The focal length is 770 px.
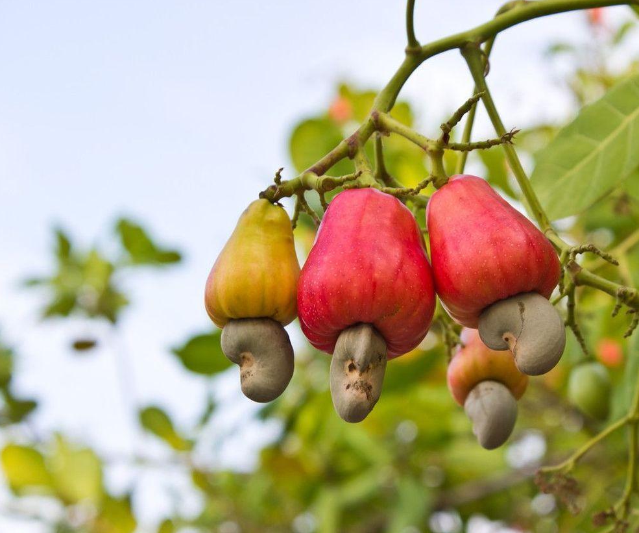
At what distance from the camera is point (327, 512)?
8.63ft

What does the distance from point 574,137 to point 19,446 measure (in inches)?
89.5

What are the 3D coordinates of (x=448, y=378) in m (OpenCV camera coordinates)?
(0.21, 0.18, 1.25)

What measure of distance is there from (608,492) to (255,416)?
1330 mm

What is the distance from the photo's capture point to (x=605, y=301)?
86.7 inches

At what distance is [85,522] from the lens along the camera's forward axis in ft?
9.57

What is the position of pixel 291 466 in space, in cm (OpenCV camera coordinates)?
(-10, 75, 289)

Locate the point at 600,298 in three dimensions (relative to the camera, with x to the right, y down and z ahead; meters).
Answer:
(0.85, 0.10, 2.33)

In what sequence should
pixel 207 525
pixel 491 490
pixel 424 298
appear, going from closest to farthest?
pixel 424 298 < pixel 491 490 < pixel 207 525

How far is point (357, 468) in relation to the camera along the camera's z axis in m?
2.88

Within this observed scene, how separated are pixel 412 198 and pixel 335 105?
2.03 meters

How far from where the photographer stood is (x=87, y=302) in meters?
3.23

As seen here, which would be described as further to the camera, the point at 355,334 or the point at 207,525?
the point at 207,525

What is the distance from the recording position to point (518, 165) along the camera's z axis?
119cm

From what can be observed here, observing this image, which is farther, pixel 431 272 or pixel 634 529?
pixel 634 529

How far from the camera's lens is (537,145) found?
304 cm

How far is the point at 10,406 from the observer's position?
3109 millimetres

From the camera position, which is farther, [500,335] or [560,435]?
[560,435]

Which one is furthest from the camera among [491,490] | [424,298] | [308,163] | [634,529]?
[491,490]

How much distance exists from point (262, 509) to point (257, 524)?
82mm

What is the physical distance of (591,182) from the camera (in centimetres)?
146

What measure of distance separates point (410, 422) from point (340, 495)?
1.20 ft

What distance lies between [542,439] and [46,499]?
1912 mm
